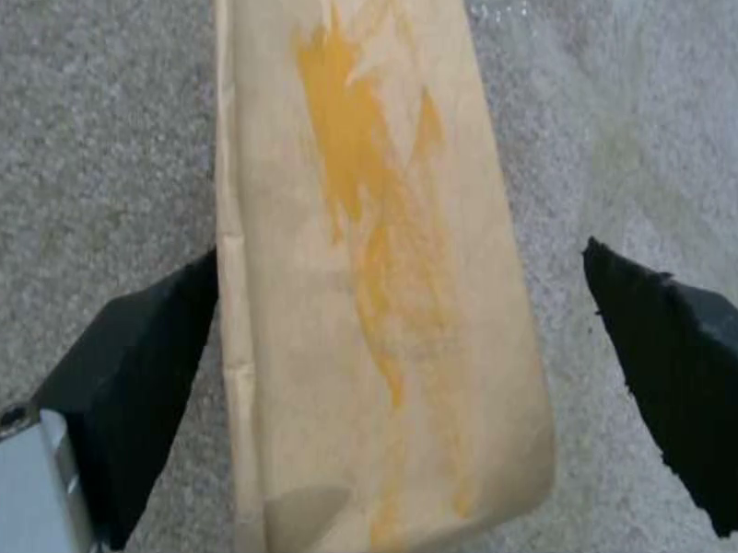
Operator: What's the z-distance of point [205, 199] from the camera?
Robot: 16.9 centimetres or so.
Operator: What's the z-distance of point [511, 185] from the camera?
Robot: 25.0 centimetres or so.
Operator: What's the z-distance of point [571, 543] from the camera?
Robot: 22.6 centimetres or so.
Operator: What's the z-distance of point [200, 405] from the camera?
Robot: 15.6 centimetres or so.
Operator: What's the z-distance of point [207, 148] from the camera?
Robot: 17.3 centimetres or so.
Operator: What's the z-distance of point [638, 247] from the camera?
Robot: 29.7 centimetres or so.
